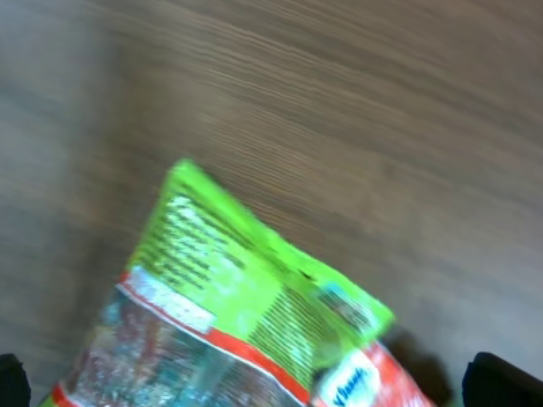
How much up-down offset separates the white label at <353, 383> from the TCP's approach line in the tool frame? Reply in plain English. Offset is 11.4 cm down.
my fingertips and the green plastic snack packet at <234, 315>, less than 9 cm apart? No.
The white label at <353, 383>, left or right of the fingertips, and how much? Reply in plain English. 5.9 cm right to line up with the white label at <353, 383>.
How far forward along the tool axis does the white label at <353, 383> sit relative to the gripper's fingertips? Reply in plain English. Close to 10.8 cm.
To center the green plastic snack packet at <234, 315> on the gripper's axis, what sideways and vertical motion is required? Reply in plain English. To center the green plastic snack packet at <234, 315> on the tool axis, the gripper moves 0.6 cm left and 6.5 cm down.
